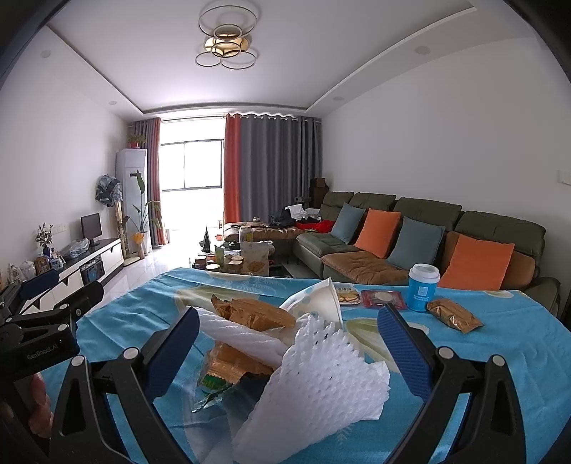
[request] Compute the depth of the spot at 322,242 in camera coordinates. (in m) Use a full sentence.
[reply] From the look of it, the spot at 322,242 is 2.10 metres from the camera.
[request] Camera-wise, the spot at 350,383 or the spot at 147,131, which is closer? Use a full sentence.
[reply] Between the spot at 350,383 and the spot at 147,131, the lens is nearest to the spot at 350,383.
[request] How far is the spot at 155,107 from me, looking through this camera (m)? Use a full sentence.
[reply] From the viewpoint of this photo, the spot at 155,107 is 2.46 metres away.
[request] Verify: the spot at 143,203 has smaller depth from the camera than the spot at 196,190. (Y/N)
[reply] Y
